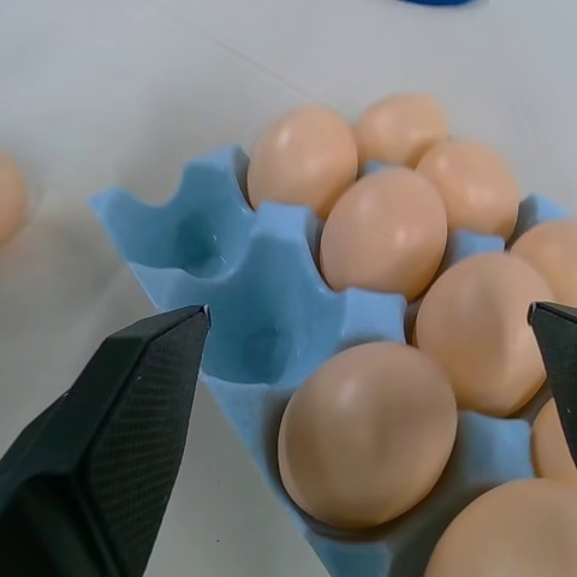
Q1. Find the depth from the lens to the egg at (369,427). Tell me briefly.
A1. Close to 116 millimetres.

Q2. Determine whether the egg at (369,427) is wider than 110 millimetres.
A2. no

